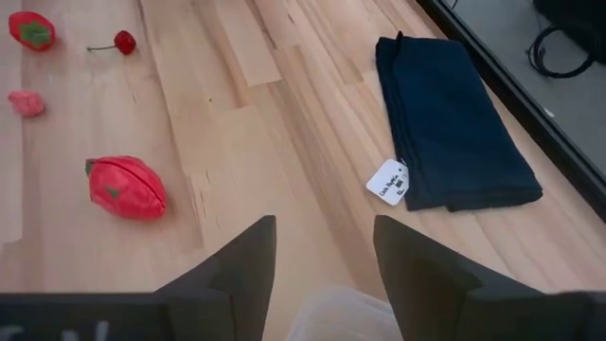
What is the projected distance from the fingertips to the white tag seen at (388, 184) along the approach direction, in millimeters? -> 190 mm
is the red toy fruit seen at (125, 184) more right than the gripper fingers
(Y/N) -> N
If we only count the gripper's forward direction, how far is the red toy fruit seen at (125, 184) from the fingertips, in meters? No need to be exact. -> 0.13 m
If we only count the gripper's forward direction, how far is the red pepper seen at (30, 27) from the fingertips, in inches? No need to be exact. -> 11 in
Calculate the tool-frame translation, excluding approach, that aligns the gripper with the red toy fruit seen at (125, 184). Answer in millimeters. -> 150 mm left, 38 mm down
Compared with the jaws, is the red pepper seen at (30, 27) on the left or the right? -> left
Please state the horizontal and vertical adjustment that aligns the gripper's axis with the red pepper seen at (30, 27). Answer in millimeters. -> 307 mm left, 87 mm up
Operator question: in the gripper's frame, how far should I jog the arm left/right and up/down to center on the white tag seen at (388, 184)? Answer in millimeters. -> 78 mm right, 64 mm down
